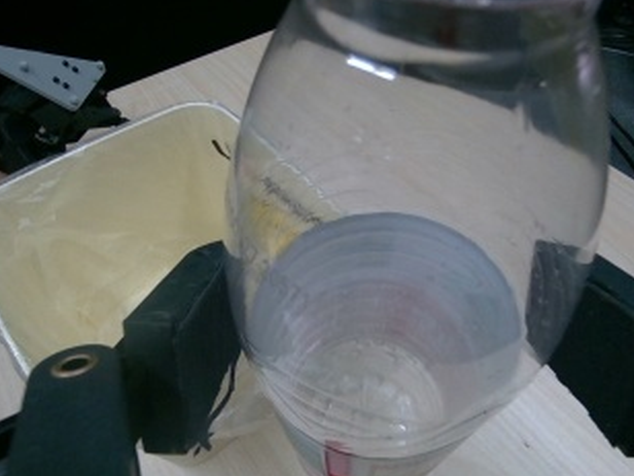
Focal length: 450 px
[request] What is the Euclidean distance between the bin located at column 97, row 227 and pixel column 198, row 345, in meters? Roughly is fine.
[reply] Best guess: 0.26 m.
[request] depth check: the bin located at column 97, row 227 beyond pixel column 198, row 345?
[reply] yes
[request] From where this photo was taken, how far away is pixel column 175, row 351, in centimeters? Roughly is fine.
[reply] 7 cm or so.
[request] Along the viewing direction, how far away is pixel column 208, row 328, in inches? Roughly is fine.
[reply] It's roughly 3 in from the lens.
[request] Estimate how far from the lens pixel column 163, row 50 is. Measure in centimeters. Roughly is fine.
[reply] 69 cm or so.
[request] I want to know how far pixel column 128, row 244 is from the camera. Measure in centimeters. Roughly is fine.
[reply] Depth: 33 cm.
